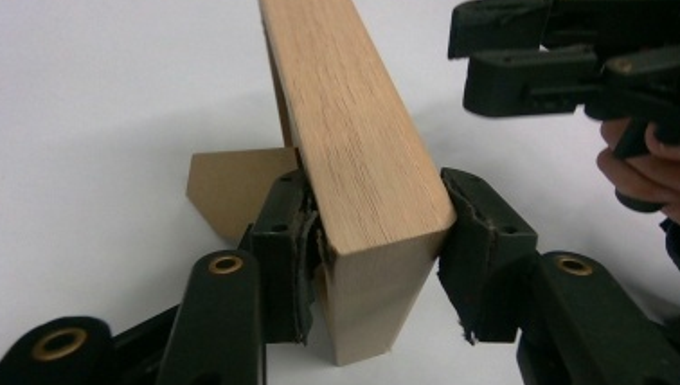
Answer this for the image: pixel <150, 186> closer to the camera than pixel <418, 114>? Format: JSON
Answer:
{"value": true}
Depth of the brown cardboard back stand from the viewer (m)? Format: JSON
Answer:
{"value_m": 0.190}
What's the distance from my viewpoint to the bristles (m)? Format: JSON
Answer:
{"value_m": null}
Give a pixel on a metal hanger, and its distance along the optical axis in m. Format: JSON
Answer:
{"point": null, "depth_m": null}
